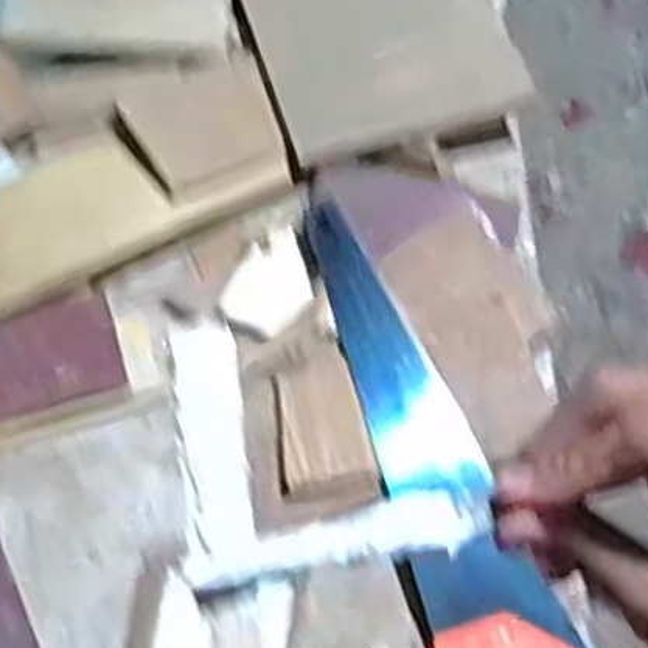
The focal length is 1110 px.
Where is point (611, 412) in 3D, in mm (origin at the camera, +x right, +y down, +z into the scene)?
(86, 26, 331)

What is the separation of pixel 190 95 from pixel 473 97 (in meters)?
0.276

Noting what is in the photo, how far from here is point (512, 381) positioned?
0.940 meters

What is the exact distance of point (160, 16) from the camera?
1097mm

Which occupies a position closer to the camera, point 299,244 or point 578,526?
point 578,526

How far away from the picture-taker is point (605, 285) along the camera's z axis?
169.5 centimetres

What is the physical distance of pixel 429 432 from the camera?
920 mm

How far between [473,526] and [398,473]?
581mm

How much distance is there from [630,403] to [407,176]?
0.713 meters

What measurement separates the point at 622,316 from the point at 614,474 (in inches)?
55.61

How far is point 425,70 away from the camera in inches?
43.97

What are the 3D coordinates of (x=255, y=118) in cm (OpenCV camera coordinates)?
(-6.5, -19.5, 105.4)

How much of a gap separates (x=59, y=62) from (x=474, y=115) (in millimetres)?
407

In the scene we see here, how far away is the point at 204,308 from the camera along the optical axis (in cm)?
99.6

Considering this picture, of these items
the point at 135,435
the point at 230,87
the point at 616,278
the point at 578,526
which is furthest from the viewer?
the point at 616,278

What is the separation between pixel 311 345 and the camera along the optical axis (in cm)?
95.6

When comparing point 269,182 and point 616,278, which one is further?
point 616,278

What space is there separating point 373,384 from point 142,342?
0.668 feet

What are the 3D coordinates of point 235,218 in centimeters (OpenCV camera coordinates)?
(-8.1, -9.7, 102.1)

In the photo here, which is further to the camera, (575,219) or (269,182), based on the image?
(575,219)

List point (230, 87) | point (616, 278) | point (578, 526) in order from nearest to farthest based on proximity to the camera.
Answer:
point (578, 526)
point (230, 87)
point (616, 278)

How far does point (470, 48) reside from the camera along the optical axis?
111.1 centimetres

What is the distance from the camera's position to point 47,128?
1061mm
